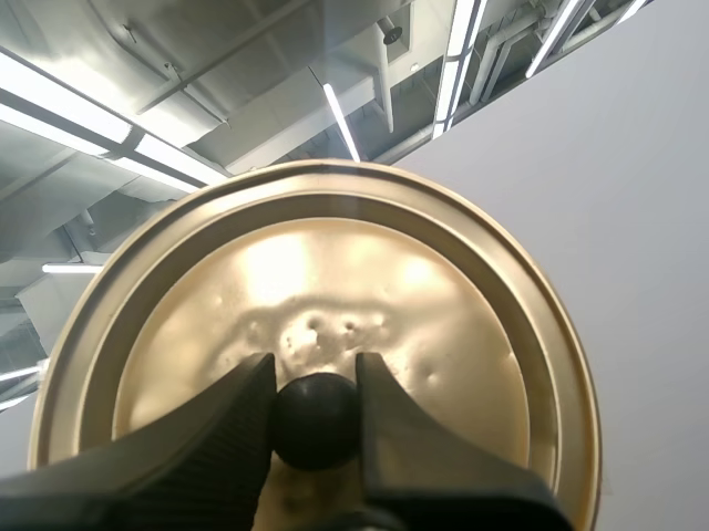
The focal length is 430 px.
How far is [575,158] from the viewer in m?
0.508

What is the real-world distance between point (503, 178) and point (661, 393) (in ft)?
0.927

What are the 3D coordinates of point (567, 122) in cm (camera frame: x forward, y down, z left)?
(53.3, -17.8, -25.6)

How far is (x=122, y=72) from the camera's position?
2159 mm

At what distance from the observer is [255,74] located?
2545 mm

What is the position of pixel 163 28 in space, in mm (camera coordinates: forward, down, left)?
(2037, -1132, 951)

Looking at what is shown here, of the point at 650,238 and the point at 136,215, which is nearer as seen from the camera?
the point at 650,238

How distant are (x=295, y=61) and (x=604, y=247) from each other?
8.350ft

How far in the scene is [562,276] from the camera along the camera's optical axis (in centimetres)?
44.7

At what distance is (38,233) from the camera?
9.454ft

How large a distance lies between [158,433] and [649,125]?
594mm

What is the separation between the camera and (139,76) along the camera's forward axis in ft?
7.304

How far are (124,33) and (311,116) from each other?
61.18 inches

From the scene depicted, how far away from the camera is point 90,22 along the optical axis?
1885 millimetres

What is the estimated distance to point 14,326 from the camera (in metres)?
3.570

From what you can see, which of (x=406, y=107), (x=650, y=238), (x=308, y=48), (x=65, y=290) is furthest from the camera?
(x=406, y=107)

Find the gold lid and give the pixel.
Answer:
(322, 278)

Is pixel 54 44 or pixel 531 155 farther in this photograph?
pixel 54 44
